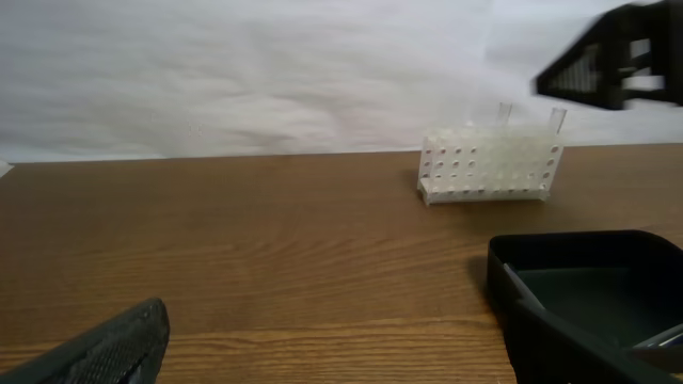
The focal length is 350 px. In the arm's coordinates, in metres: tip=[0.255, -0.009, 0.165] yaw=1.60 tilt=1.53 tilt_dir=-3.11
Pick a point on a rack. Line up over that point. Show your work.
Rack: at (489, 169)
Where the gripper would land: below the picture
Error right in the picture ≈ 0.200 m
Error up in the picture ≈ 0.364 m
Picture right, in the arm's axes = (cos(yaw), sin(yaw)) = (cos(1.60), sin(1.60)) = (-0.029, 1.000)
Picture up, in the arm's axes = (-sin(yaw), cos(yaw)) = (-1.000, -0.029)
Move = error right × picture right + error up × picture up = 0.200 × (-0.029, 1.000) + 0.364 × (-1.000, -0.029) = (-0.370, 0.189) m
Target = tip + move = (0.255, -0.009) + (-0.370, 0.189) = (-0.115, 0.180) m
Length of the move = √((-0.370)² + 0.189²) = 0.415 m
Lined up before moving (within 0.02 m)? 0.415 ≥ 0.02, so no
